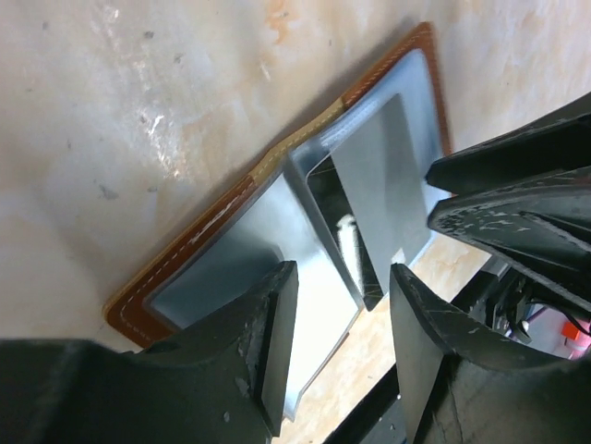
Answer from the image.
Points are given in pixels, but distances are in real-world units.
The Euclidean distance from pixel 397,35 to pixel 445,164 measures 60 mm.
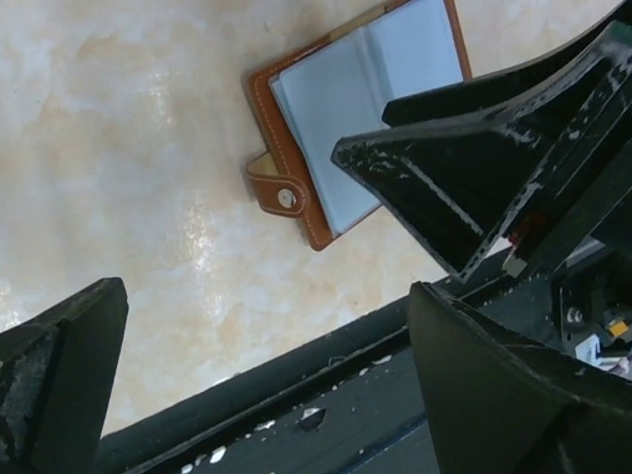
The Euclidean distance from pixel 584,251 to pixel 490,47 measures 215 mm.
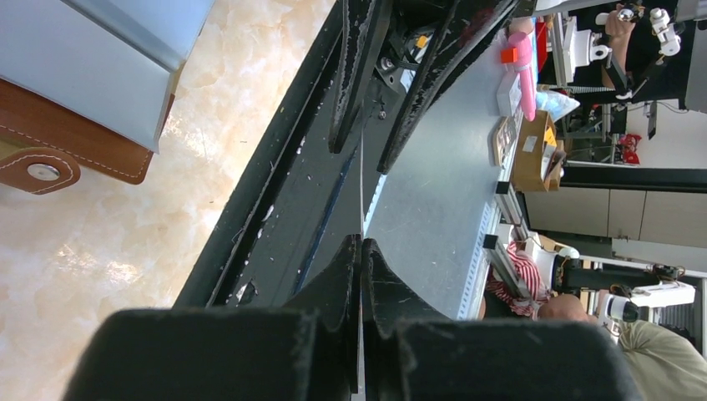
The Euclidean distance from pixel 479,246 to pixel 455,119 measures 274 mm.
